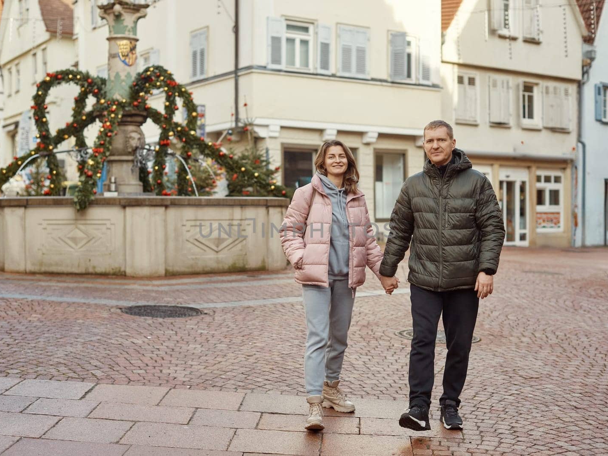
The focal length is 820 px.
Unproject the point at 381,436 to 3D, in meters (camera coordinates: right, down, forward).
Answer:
(0.46, 1.23, 4.83)

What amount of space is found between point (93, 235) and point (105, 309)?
3.72 metres

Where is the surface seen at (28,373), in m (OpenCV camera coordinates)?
(-2.06, 1.09, 6.10)

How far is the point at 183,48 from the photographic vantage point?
24980 millimetres

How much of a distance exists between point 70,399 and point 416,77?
2072 cm

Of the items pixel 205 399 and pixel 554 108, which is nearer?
pixel 205 399

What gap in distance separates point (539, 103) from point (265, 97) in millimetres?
11487

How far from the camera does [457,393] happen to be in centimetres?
499

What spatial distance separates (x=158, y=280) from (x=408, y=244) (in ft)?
25.8

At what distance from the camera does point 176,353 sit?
712 centimetres

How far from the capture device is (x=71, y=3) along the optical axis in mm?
36648

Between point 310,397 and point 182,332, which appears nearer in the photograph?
point 310,397

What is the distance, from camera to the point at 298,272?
5058 millimetres

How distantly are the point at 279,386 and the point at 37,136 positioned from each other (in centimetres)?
977

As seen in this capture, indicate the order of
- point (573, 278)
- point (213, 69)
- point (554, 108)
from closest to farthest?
point (573, 278)
point (213, 69)
point (554, 108)

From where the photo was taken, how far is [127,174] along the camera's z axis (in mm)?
14610

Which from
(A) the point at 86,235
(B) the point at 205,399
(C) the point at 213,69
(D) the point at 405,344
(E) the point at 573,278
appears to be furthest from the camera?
(C) the point at 213,69

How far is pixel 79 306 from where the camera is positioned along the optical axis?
9.46 meters

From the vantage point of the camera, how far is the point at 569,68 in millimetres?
29314

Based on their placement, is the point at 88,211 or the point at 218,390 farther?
the point at 88,211

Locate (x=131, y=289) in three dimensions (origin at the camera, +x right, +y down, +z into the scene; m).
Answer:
(-2.39, 0.85, 11.31)

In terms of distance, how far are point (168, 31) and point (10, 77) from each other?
1754cm

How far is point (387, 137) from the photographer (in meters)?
24.6
